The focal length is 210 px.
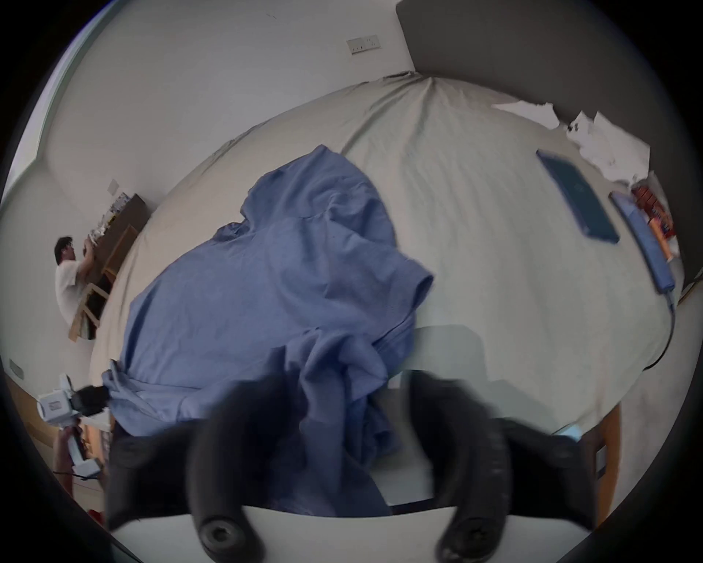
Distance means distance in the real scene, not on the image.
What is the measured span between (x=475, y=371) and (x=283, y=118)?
1.151 metres

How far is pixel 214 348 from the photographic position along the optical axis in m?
0.186

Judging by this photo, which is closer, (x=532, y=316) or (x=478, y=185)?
(x=532, y=316)

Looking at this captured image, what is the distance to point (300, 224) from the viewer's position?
22.4 centimetres

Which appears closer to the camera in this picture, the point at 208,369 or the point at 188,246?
the point at 208,369

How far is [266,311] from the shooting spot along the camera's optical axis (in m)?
0.191

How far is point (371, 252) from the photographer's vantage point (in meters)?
0.167

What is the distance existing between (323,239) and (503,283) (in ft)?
0.547

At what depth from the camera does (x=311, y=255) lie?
7.92 inches

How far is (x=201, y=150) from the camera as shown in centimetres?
98.0

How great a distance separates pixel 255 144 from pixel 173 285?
63.3 cm

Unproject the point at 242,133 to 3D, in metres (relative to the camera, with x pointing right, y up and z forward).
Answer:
(-0.679, 0.925, 0.963)

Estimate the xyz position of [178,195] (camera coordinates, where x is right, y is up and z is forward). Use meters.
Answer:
(-0.900, 0.452, 0.771)

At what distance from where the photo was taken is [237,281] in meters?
0.228

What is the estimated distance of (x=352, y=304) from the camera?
0.162m

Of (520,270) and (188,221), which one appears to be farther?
(188,221)

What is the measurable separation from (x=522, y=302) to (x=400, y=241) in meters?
0.115

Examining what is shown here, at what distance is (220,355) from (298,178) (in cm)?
25.9

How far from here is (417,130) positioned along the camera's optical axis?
285 millimetres

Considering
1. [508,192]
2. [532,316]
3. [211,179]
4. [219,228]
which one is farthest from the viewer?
[211,179]

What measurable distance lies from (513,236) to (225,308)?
30.8cm

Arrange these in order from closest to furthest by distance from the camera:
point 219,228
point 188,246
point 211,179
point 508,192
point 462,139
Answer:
1. point 508,192
2. point 462,139
3. point 219,228
4. point 188,246
5. point 211,179

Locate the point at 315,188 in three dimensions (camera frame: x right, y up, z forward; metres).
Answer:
(-0.047, 0.124, 0.254)
